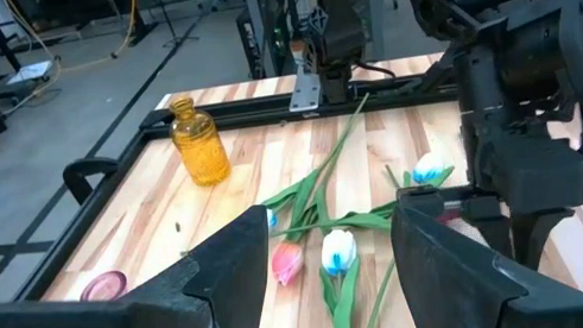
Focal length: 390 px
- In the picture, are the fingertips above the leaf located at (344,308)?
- yes
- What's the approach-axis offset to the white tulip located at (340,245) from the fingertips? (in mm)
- 246 mm
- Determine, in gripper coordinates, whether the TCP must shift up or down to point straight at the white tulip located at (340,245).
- down
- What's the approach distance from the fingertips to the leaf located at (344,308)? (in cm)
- 19.0 cm
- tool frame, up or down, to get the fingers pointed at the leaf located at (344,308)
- down
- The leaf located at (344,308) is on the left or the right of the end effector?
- right
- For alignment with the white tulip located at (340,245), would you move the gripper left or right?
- right
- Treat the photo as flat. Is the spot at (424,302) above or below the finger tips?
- below
